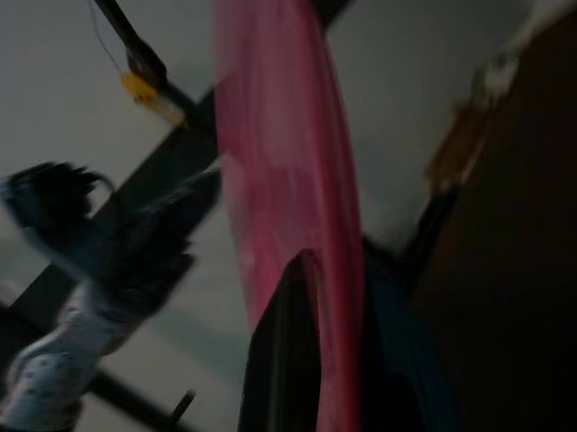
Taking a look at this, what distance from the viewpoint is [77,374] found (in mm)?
320

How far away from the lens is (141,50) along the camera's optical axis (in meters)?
0.98

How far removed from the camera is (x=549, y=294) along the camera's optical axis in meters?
0.16

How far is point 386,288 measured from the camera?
77 mm

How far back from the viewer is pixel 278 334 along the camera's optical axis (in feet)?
0.23

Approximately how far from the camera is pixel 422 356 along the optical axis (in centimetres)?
6.5

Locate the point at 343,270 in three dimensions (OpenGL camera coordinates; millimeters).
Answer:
(11, -11, -71)

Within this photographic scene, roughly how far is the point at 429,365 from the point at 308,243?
36 mm

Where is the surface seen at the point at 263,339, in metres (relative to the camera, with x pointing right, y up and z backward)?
(-0.005, -0.025, -0.070)

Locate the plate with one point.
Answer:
(288, 180)

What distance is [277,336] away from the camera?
0.07 metres

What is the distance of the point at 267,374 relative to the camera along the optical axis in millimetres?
65
